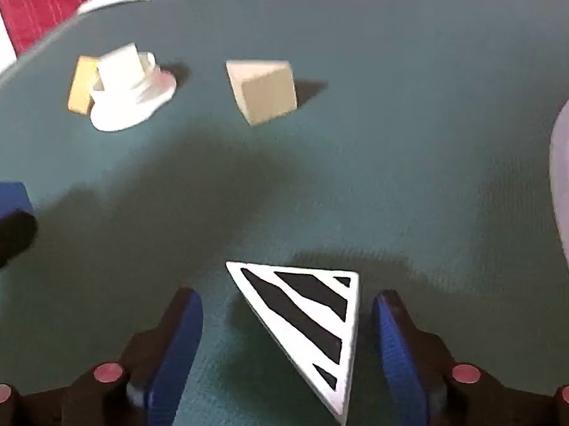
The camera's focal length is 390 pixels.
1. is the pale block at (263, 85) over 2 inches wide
no
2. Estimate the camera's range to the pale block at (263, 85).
around 8 inches
